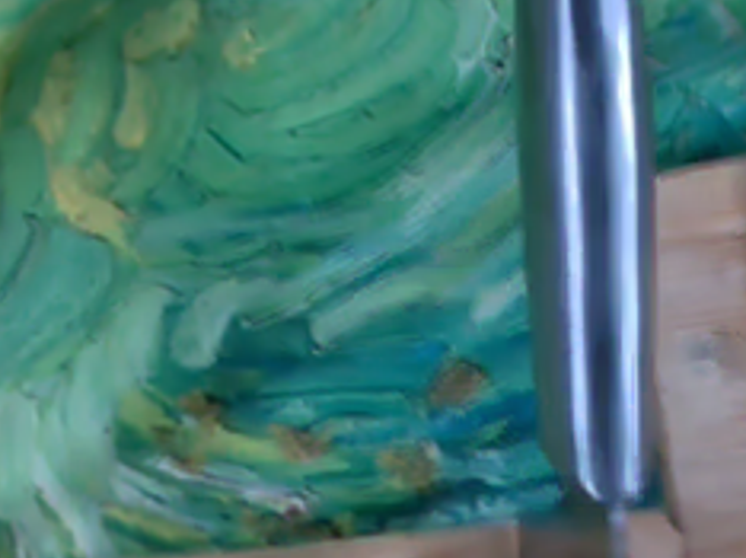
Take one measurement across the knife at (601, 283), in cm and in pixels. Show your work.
Actual size: about 2.2 cm
Edges: (528, 283), (653, 283)
Size in the image = 653 - 528 = 125 px
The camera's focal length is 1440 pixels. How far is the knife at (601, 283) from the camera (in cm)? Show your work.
Depth = focal length * actual size / size in the image = 1440 * 2.2 / 125 = 25.3 cm
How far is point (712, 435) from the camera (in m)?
0.314
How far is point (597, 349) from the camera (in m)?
0.240
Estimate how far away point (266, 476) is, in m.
0.327
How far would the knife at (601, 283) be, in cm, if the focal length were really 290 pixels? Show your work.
Depth = focal length * actual size / size in the image = 290 * 2.2 / 125 = 5.1 cm
